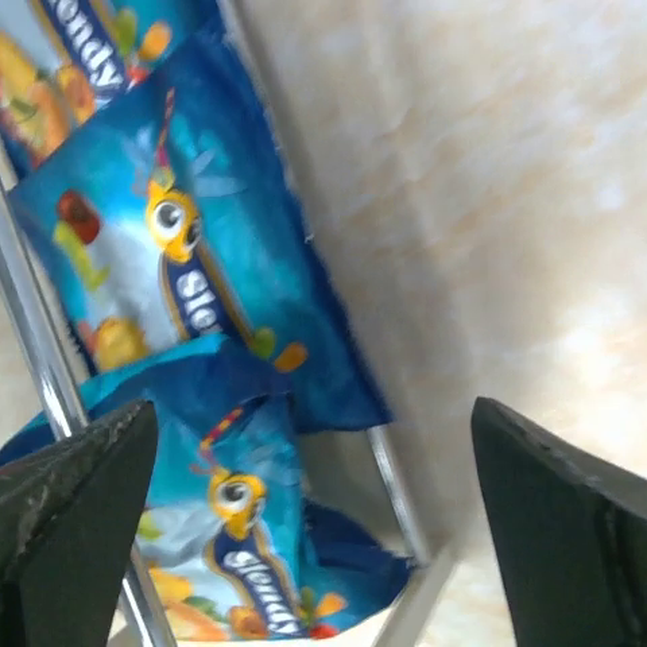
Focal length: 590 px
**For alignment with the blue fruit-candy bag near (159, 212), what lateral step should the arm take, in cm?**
From here, 7.8 cm left.

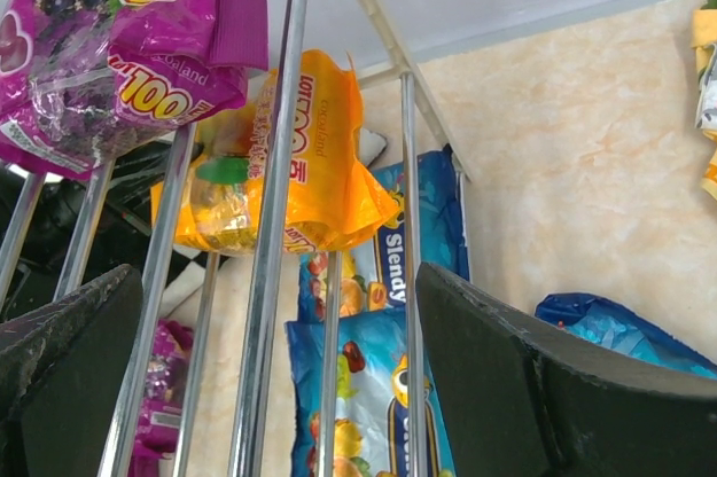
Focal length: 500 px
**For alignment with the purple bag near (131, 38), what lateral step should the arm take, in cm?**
From here, 6.0 cm left.

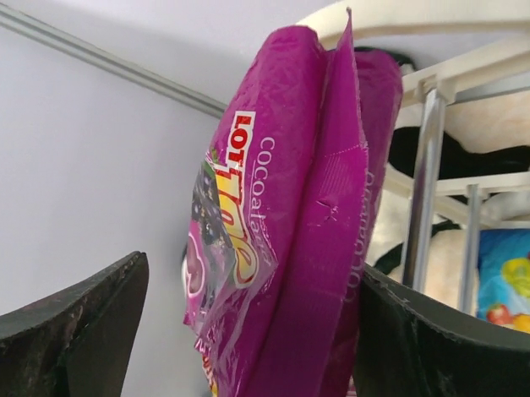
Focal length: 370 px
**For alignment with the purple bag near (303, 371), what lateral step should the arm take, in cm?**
From here, 1.8 cm right.

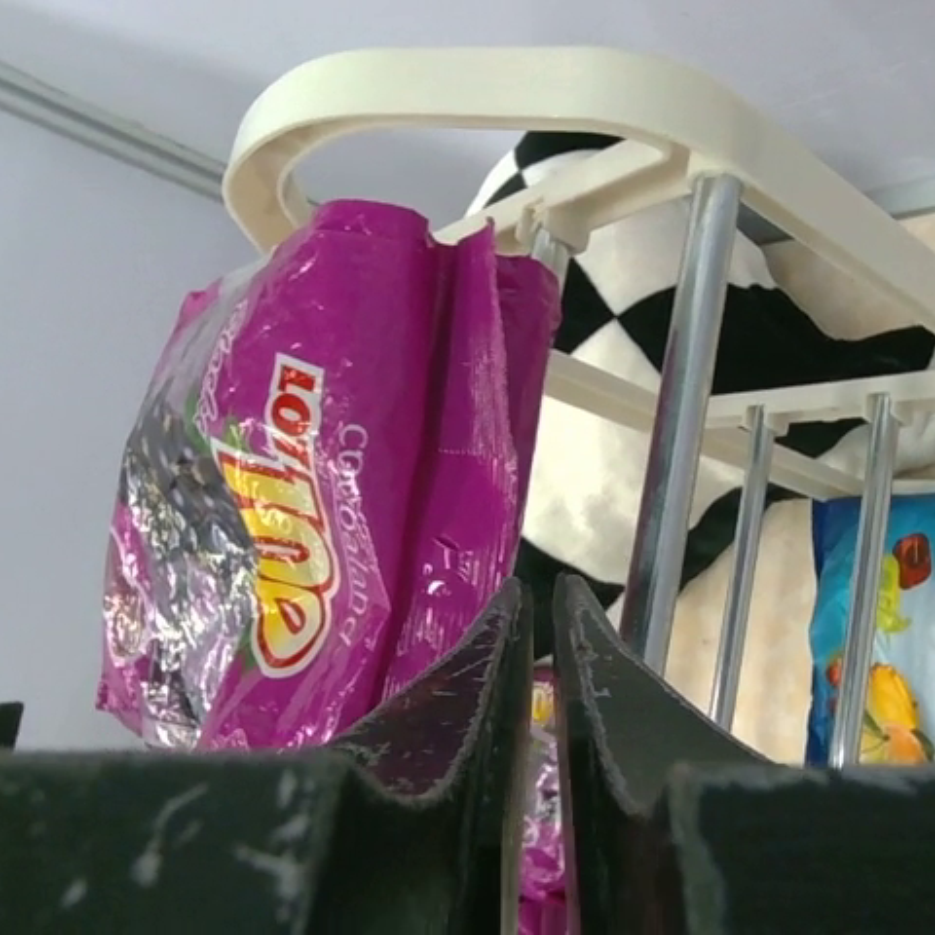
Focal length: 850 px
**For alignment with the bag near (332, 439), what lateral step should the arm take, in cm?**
From here, 3.7 cm left.

